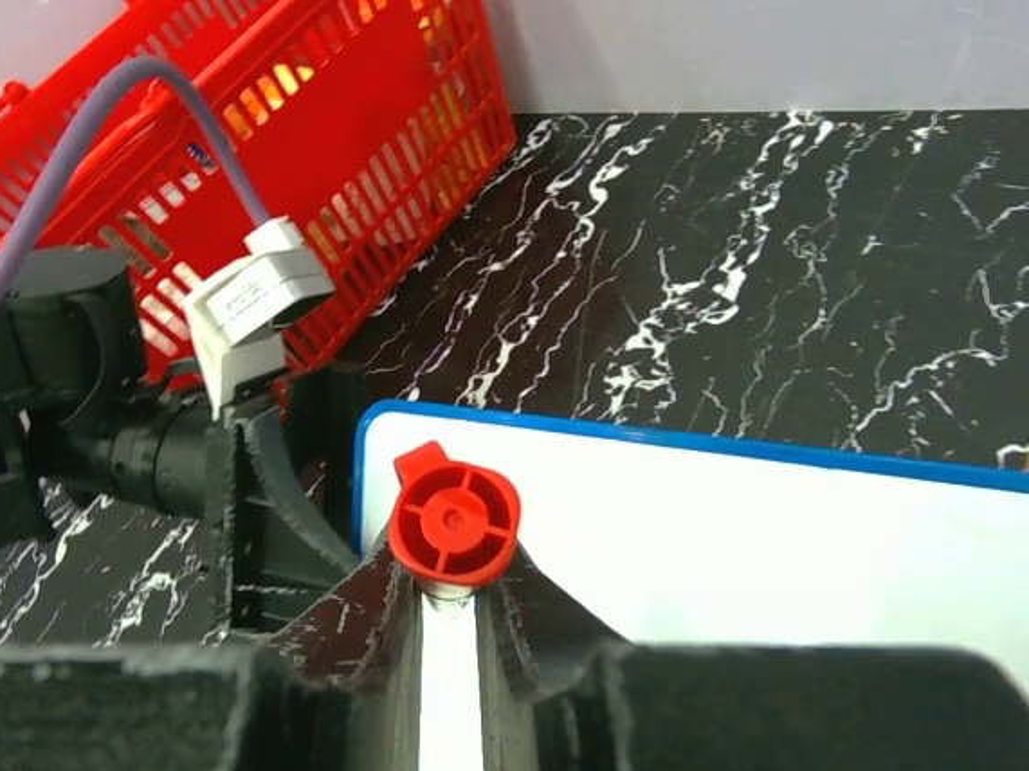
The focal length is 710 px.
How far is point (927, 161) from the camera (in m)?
0.456
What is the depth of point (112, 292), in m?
0.296
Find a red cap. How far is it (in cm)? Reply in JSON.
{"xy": [455, 521], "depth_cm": 9.4}
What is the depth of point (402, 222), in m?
0.593
